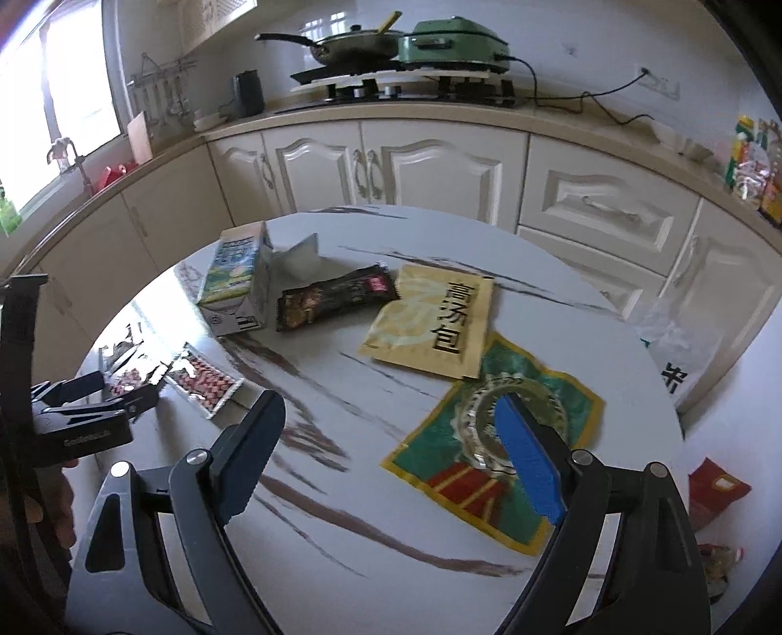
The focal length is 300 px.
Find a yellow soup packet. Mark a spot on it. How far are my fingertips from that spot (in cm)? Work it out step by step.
Where the fingertips would meet: pixel (391, 399), depth: about 12.9 cm
Yellow soup packet: pixel (430, 327), depth: about 20.5 cm
Ahead = object depth - fingertip depth = 20.5 - 12.9 = 7.6 cm
Right of the fingertips: about 2.7 cm
Down from the fingertips: about -2.8 cm
Straight-line distance = sqrt(ahead^2 + right^2 + down^2) = sqrt(7.6^2 + 2.7^2 + (-2.8)^2) = 8.5 cm
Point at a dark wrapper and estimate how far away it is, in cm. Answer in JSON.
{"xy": [332, 298], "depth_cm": 23.1}
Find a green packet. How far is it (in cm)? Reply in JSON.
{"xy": [440, 445], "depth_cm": 14.8}
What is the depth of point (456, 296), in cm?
22.5
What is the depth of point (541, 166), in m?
0.513
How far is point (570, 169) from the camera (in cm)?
48.2
